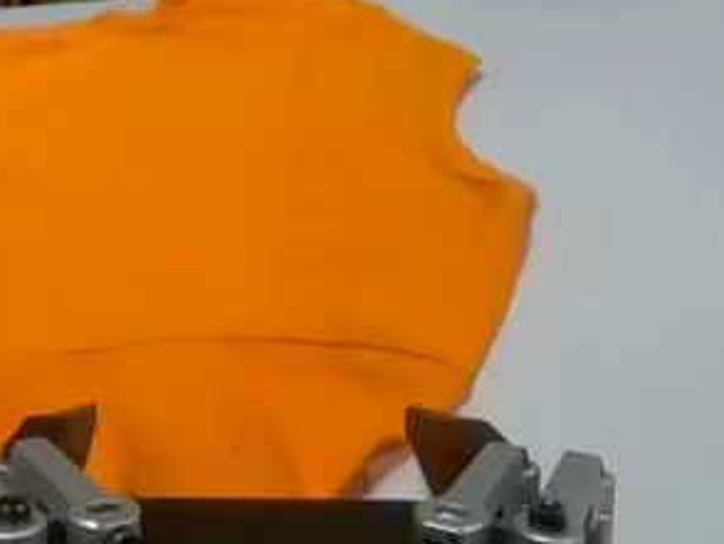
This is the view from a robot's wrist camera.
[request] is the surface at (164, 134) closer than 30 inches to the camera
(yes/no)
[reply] Yes.
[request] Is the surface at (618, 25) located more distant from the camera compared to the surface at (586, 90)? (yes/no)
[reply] Yes.
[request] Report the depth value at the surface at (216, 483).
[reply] ~9.0 inches.
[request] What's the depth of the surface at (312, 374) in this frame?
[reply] ~10.5 inches.
